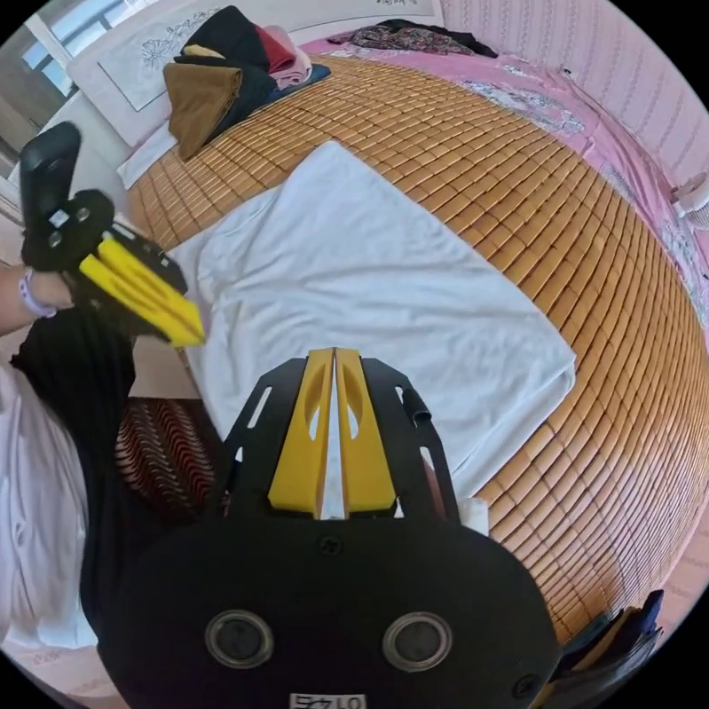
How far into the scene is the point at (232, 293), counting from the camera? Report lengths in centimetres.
26.1 cm, roughly.
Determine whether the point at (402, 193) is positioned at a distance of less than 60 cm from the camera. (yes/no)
Yes
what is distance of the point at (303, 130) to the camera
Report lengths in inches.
Around 12.9 in.
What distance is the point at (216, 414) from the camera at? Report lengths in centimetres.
The camera is 23.4 cm from the point at (216, 414).
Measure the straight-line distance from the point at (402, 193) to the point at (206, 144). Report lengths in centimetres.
~44.9 cm
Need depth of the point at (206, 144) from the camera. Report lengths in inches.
It's about 13.9 in away.
